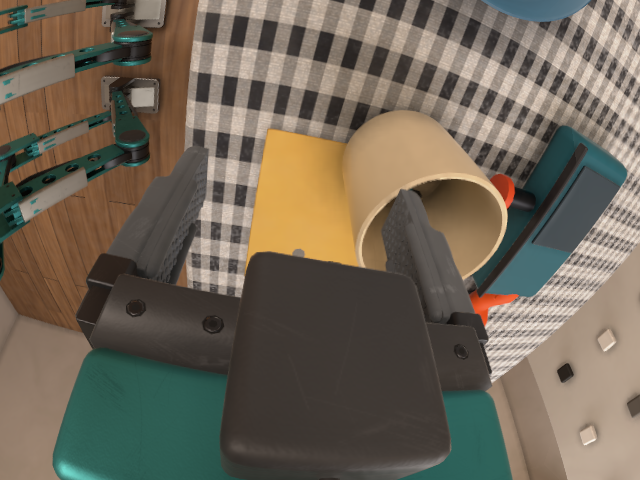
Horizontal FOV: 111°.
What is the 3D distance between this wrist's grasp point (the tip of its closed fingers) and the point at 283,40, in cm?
14.2

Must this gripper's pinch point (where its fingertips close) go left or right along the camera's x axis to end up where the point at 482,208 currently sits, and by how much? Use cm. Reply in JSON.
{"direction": "right", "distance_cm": 13.5}

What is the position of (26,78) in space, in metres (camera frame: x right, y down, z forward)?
(-0.396, -0.218, 0.284)

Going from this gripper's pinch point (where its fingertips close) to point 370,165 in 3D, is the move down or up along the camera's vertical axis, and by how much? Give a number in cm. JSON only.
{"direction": "up", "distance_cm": 2.8}

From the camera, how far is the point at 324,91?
0.248 metres

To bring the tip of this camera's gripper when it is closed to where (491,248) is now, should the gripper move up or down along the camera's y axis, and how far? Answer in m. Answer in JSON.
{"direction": "down", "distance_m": 0.030}

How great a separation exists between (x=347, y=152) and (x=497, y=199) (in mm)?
130

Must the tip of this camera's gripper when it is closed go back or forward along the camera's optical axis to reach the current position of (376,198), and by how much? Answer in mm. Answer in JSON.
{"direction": "forward", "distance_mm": 39}

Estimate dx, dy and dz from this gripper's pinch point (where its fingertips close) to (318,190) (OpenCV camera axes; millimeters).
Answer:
(7, -23, 153)

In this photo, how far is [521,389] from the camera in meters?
2.127

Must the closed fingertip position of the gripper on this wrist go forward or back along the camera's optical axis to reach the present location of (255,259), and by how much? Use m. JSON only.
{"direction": "back", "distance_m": 0.102}

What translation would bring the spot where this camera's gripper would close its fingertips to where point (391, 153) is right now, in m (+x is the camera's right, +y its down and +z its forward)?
(0.056, -0.034, 0.055)

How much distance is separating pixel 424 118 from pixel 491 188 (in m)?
0.094

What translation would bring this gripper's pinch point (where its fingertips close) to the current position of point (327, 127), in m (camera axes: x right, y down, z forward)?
(0.015, -0.072, 0.114)

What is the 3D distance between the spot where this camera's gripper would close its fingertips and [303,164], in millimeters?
140

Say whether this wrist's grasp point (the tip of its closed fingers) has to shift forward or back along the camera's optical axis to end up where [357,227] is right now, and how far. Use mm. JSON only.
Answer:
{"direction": "forward", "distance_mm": 54}

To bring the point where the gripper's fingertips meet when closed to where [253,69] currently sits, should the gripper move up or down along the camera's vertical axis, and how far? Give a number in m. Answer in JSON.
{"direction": "up", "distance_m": 0.110}

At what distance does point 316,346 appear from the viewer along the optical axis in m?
0.044

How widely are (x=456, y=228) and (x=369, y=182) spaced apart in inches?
4.19

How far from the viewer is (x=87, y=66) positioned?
37.0cm
